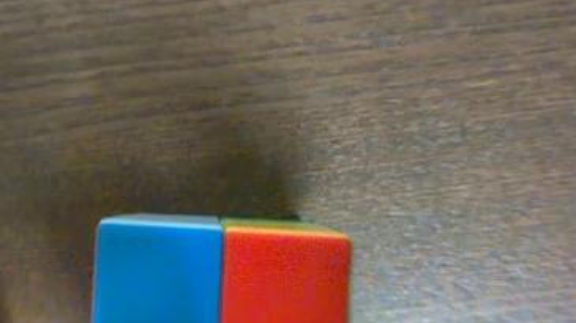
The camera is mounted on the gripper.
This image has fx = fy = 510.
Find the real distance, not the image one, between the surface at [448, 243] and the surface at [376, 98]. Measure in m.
0.047 metres
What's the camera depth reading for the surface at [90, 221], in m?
0.141 metres
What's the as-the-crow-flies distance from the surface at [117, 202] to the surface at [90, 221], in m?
0.010 metres
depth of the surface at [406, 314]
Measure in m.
0.153 metres
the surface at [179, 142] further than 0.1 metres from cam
yep
